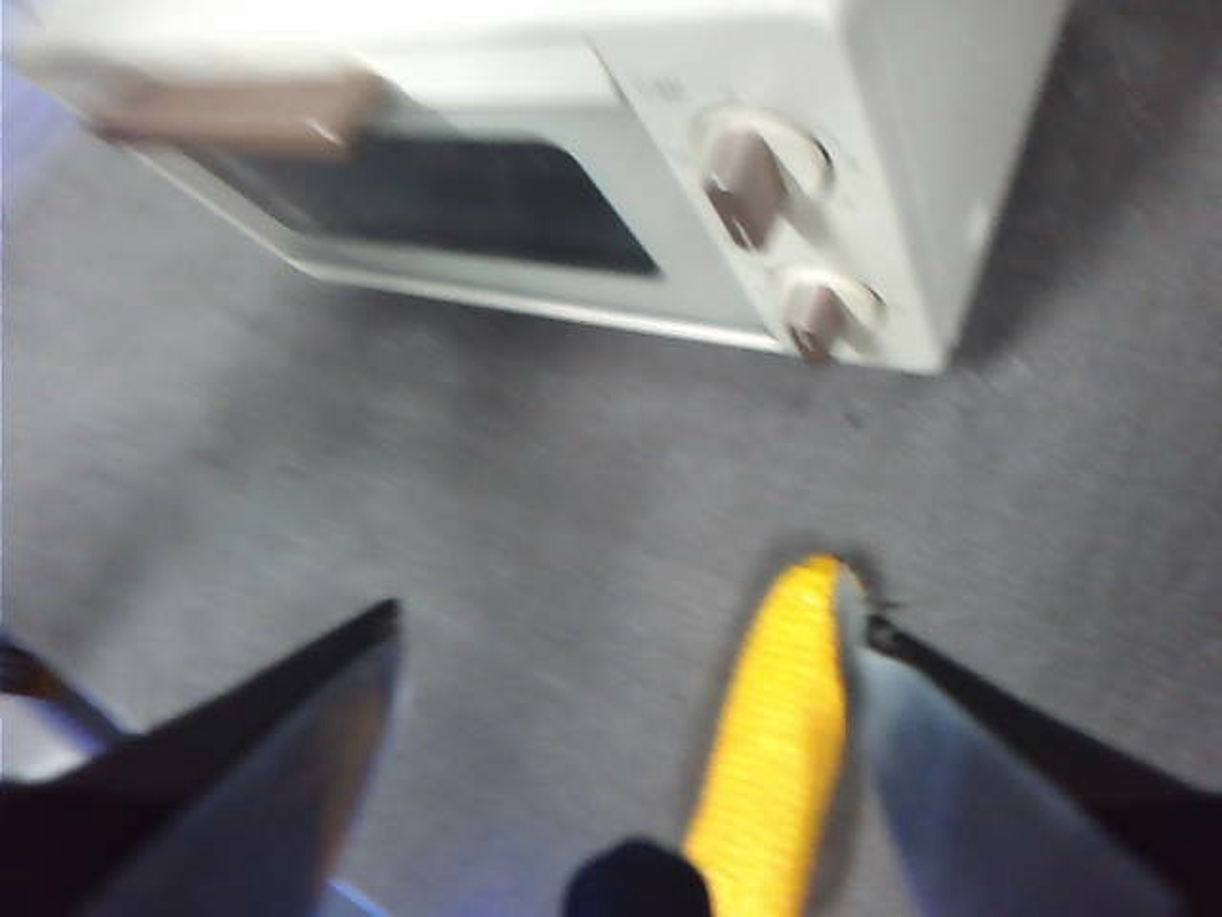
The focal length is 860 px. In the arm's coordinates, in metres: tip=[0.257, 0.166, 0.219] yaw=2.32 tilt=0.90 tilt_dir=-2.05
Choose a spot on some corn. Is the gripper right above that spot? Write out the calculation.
Corn: pixel (772, 746)
Spot straight below the gripper: (838, 766)
Gap right in the picture ~ -0.019 m
Gap up in the picture ~ 0.005 m
Picture right, in the arm's axes = (cos(yaw), sin(yaw)) = (cos(2.32), sin(2.32)) = (-0.681, 0.732)
Picture up, in the arm's axes = (-sin(yaw), cos(yaw)) = (-0.732, -0.681)
Move = gap right * picture right + gap up * picture up = -0.019 * (-0.681, 0.732) + 0.005 * (-0.732, -0.681) = (0.009, -0.017) m
Target = tip + move = (0.257, 0.166) + (0.009, -0.017) = (0.266, 0.149) m
Length of the move = sqrt(0.009**2 + (-0.017)**2) = 0.019 m
Lined up (within 0.02 m)? 0.019 < 0.02, so yes
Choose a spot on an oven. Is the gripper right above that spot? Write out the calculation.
Oven: pixel (571, 113)
Spot straight below the gripper: (838, 766)
Gap right in the picture ~ -0.030 m
Gap up in the picture ~ 0.155 m
Picture right, in the arm's axes = (cos(yaw), sin(yaw)) = (cos(2.32), sin(2.32)) = (-0.681, 0.732)
Picture up, in the arm's axes = (-sin(yaw), cos(yaw)) = (-0.732, -0.681)
Move = gap right * picture right + gap up * picture up = -0.030 * (-0.681, 0.732) + 0.155 * (-0.732, -0.681) = (-0.093, -0.128) m
Target = tip + move = (0.257, 0.166) + (-0.093, -0.128) = (0.164, 0.038) m
Length of the move = sqrt((-0.093)**2 + (-0.128)**2) = 0.158 m
Lined up (within 0.02 m)? 0.158 >= 0.02, so no
